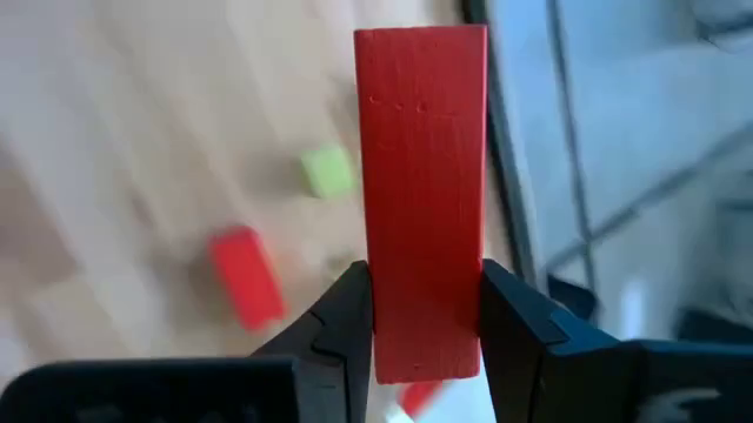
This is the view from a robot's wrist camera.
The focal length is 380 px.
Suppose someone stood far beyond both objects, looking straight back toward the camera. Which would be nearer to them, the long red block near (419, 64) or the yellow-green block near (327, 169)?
The yellow-green block
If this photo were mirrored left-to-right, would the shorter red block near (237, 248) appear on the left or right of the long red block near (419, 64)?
Right
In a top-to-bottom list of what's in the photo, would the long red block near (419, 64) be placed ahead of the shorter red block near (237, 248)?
Yes
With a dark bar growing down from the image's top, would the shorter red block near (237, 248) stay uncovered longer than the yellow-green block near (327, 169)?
Yes
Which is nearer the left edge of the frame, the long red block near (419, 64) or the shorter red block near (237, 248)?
The shorter red block
